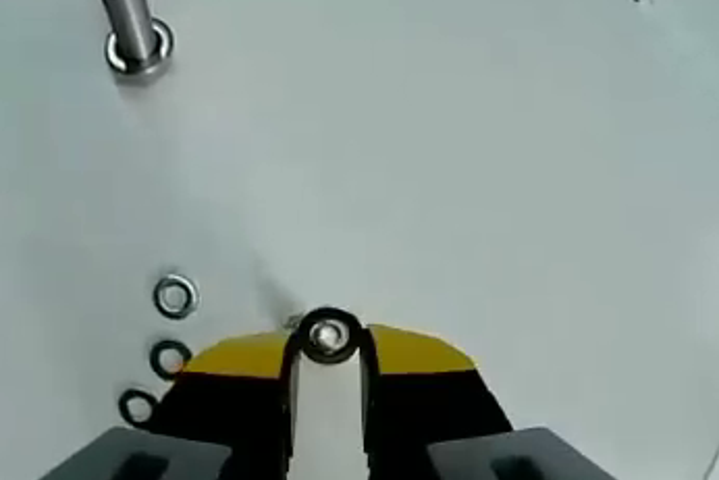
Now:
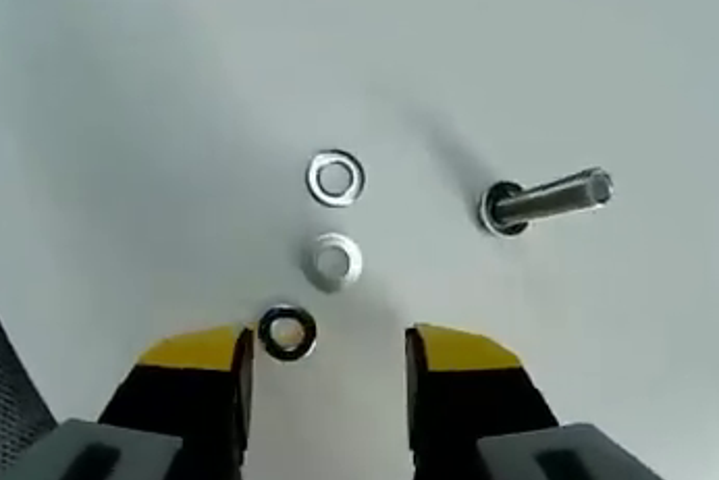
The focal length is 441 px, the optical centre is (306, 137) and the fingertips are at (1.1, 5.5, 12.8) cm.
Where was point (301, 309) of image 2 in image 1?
[150, 392]
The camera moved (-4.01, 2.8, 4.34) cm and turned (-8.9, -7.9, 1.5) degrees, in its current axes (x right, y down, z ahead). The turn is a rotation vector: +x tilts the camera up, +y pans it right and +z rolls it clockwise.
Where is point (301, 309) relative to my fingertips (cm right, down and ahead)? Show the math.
Same point in image 1: (150, 392)
Lens distortion: too large to triangulate
Estimated depth ≈ 13.7 cm
Right of the camera ≈ -0.2 cm
Down from the camera ≈ 5.6 cm
From the fingertips = (right, down, depth) - fingertips = (-0.2, 5.6, 13.7) - (1.1, 5.5, 12.8) = (-1.3, 0.1, 0.9) cm
Between the fingers? maybe
